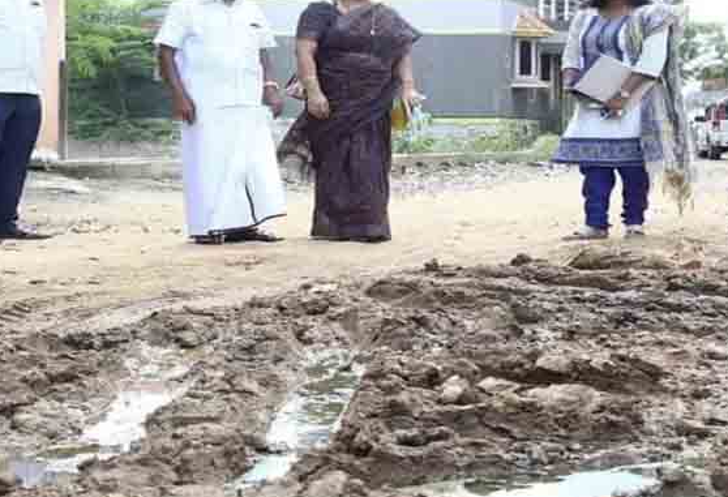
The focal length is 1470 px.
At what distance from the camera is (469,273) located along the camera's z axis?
6.15 metres

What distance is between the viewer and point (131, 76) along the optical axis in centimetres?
3125

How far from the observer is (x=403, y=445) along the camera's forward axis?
11.2 feet

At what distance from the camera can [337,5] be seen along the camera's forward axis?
8.02 meters

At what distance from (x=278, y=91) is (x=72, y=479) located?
5.47 metres

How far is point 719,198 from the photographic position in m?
13.5

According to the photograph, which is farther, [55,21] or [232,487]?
[55,21]

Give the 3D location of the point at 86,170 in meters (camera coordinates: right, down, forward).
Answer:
(-2.65, -0.75, 14.11)

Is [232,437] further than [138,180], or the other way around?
[138,180]

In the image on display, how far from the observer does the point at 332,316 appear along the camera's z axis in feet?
16.9

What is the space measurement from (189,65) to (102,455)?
4.72 meters

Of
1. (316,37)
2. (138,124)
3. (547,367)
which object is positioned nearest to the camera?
(547,367)

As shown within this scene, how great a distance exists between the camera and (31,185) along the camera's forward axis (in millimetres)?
12347

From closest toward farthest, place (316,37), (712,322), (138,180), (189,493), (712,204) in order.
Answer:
(189,493) → (712,322) → (316,37) → (712,204) → (138,180)

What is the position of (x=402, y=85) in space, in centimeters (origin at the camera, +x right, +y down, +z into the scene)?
(21, -90, 811)

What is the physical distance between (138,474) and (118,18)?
28.2 meters

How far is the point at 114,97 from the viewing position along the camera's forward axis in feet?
103

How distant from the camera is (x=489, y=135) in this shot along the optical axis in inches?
1188

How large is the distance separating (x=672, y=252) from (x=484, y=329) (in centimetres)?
278

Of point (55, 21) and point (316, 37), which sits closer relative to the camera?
point (316, 37)

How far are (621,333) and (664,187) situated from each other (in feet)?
10.8

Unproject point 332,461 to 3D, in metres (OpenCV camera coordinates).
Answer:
(-0.07, 0.47, 3.23)

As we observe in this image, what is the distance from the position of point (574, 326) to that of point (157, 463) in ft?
7.32
